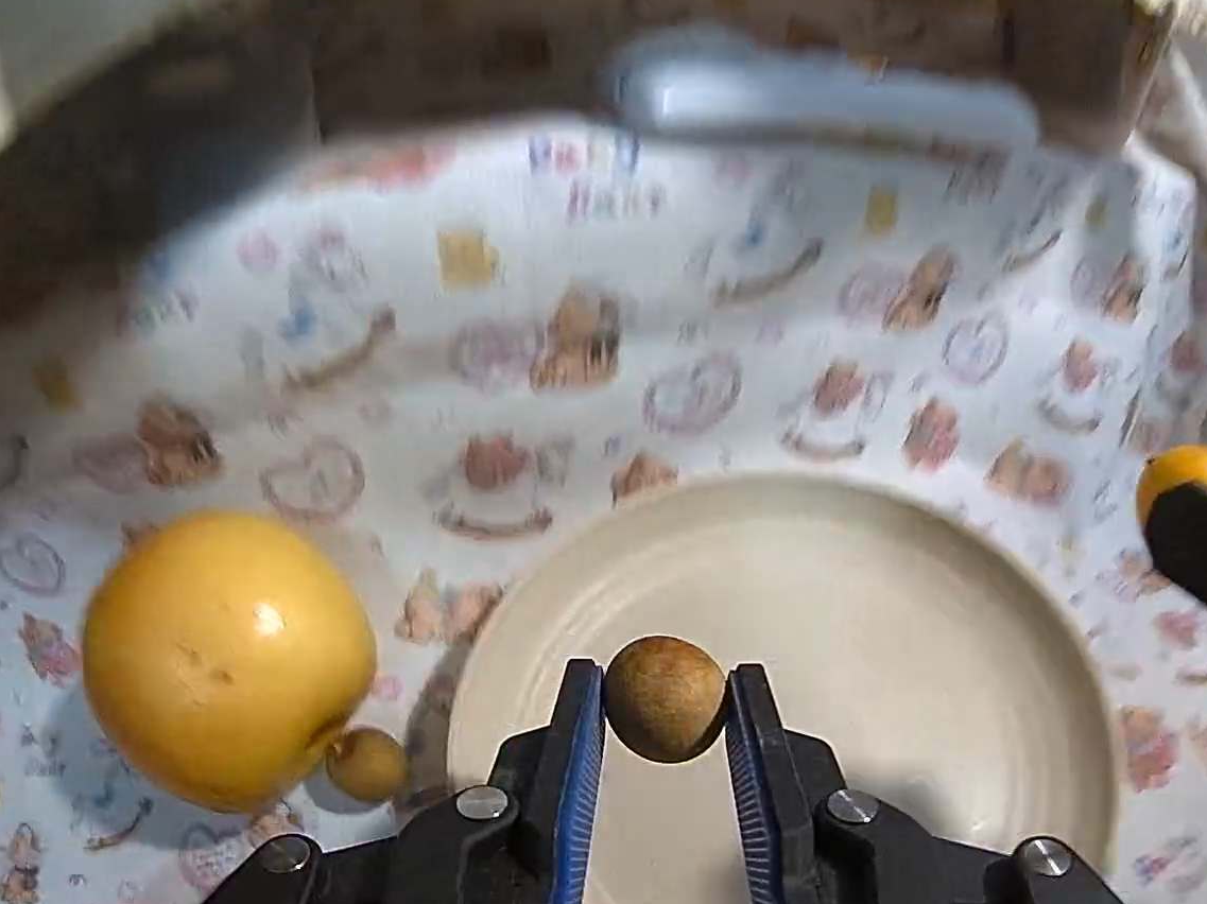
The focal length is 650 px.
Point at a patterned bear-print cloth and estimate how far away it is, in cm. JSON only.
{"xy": [766, 357], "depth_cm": 22.3}
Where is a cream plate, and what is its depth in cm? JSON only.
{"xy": [926, 654], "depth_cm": 20.2}
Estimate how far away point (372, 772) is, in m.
0.164
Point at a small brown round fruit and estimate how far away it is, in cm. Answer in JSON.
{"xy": [662, 698], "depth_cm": 11.1}
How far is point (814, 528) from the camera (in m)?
0.235
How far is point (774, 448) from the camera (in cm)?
25.3
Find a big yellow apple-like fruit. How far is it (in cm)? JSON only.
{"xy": [226, 659], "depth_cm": 12.5}
